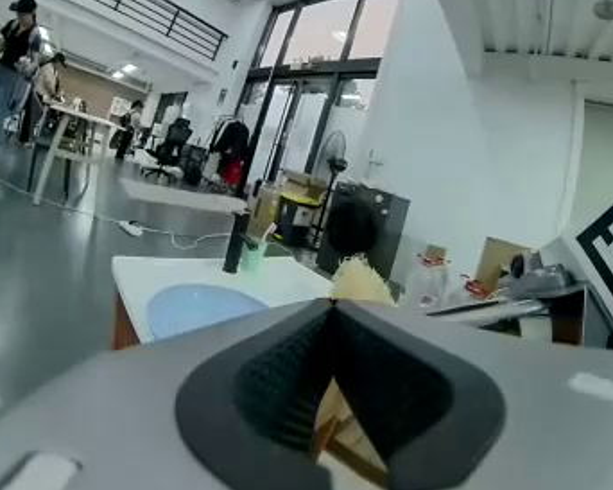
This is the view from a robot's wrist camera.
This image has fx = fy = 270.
- Hey, which is nearer the camera, the point at x=492, y=255 or the point at x=246, y=113?
= point at x=492, y=255
- So how far away from us is the point at x=223, y=61 in this picture in metres? No need to be exact. Digits only.
= 4.8
- Which of the point at x=255, y=51 and the point at x=454, y=289 is at the front, depth-wise?
= point at x=454, y=289
